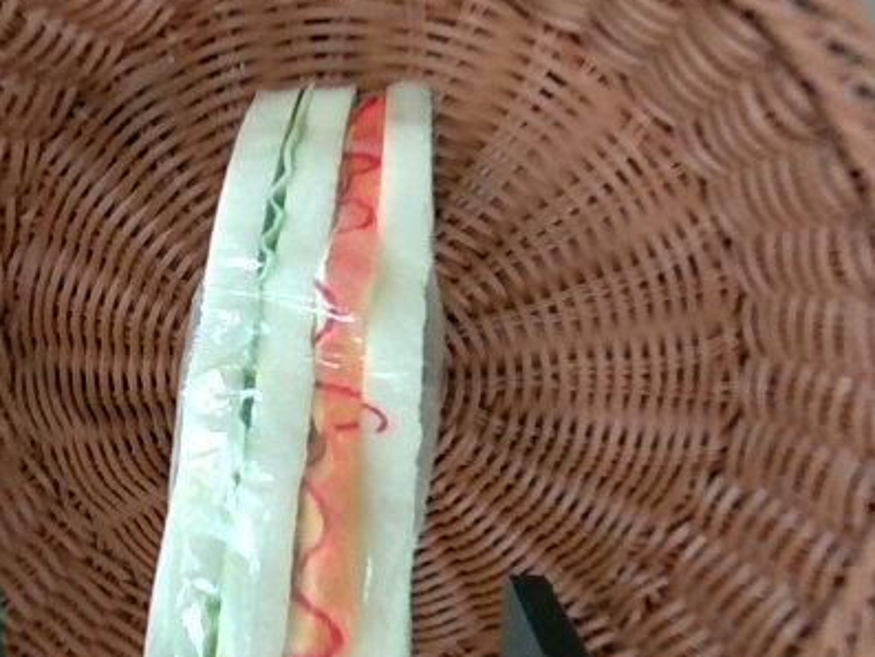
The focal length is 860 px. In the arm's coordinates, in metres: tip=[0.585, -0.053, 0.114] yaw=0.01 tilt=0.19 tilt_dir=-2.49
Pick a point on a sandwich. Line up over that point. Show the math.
Sandwich: at (305, 457)
Where the gripper would land: (257, 587)
Error right in the picture ~ 0.008 m
Error up in the picture ~ 0.023 m
Picture right, in the arm's axes = (cos(yaw), sin(yaw)) = (cos(0.01), sin(0.01)) = (1.000, 0.010)
Picture up, in the arm's axes = (-sin(yaw), cos(yaw)) = (-0.010, 1.000)
Move = error right * picture right + error up * picture up = 0.008 * (1.000, 0.010) + 0.023 * (-0.010, 1.000) = (0.008, 0.023) m
Target = tip + move = (0.585, -0.053) + (0.008, 0.023) = (0.593, -0.030) m
Length of the move = sqrt(0.008**2 + 0.023**2) = 0.024 m
Lined up before the move (within 0.02 m)? 0.024 >= 0.02, so no
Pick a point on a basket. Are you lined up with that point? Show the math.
Basket: at (668, 327)
Where the gripper would land: (257, 587)
Error right in the picture ~ 0.096 m
Error up in the picture ~ 0.024 m
Picture right, in the arm's axes = (cos(yaw), sin(yaw)) = (cos(0.01), sin(0.01)) = (1.000, 0.010)
Picture up, in the arm's axes = (-sin(yaw), cos(yaw)) = (-0.010, 1.000)
Move = error right * picture right + error up * picture up = 0.096 * (1.000, 0.010) + 0.024 * (-0.010, 1.000) = (0.096, 0.025) m
Target = tip + move = (0.585, -0.053) + (0.096, 0.025) = (0.681, -0.028) m
Length of the move = sqrt(0.096**2 + 0.025**2) = 0.099 m
Lined up (within 0.02 m)? 0.099 >= 0.02, so no
